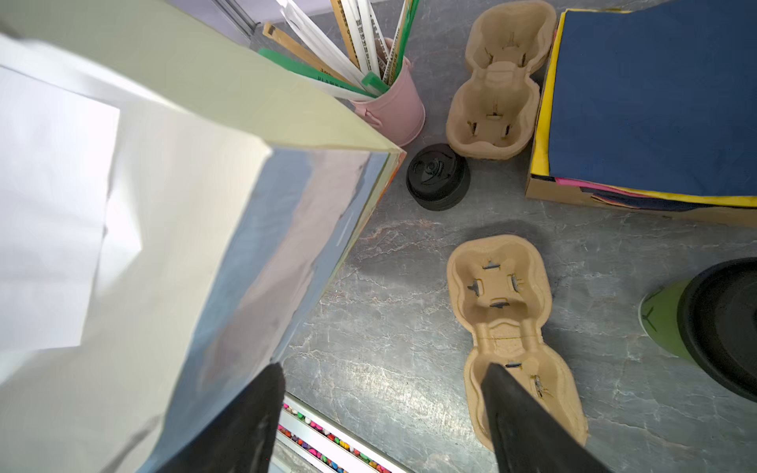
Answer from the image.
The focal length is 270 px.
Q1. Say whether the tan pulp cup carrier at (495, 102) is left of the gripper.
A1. Nope

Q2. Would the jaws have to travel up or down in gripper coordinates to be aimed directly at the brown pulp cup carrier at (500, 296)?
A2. Down

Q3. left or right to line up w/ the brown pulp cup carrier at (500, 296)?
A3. Right

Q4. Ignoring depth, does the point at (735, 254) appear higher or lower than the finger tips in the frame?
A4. Higher

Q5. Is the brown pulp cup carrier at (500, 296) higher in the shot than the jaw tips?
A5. Yep

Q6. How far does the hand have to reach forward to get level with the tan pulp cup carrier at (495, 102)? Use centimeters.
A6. 33.3 centimeters

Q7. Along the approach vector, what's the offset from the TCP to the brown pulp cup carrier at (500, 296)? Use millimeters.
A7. 202 millimeters

